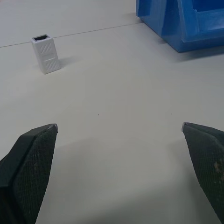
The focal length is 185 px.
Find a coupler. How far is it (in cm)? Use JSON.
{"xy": [44, 54], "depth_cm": 19.2}
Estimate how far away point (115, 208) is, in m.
0.092
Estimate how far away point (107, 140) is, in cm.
12.1
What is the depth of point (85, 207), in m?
0.091
